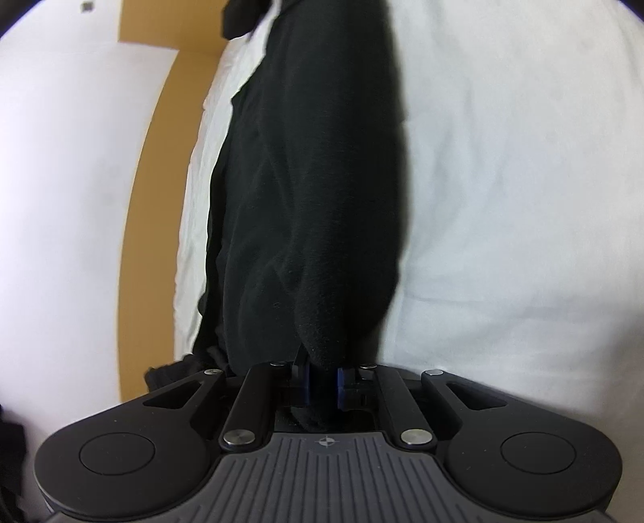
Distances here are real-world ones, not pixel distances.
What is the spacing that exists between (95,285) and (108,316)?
0.12 meters

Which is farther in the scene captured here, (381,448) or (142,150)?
(142,150)

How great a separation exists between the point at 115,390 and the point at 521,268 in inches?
46.40

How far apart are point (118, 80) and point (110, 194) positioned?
0.55 meters

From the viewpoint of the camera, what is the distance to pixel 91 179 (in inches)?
31.61

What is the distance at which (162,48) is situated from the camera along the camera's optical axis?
925 mm

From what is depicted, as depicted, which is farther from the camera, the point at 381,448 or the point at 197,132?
the point at 197,132

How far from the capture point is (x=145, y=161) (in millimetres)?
905

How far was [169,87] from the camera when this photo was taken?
0.95m

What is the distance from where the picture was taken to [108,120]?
829mm

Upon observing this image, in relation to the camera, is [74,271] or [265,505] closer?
[265,505]

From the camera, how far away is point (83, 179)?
78.6 centimetres

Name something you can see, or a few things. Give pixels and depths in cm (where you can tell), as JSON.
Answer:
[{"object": "black fleece garment", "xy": [313, 192]}, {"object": "white sheet", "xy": [502, 202]}, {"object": "tan wooden strip", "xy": [148, 225], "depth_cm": 90.8}]

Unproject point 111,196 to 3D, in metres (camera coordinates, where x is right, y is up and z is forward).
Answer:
(-0.797, 0.282, 0.853)

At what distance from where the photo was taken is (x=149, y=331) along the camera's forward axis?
34.83 inches

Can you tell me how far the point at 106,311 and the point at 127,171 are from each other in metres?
0.52

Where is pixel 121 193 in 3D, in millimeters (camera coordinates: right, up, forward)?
(-762, 293, 876)

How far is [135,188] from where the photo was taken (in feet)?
2.91
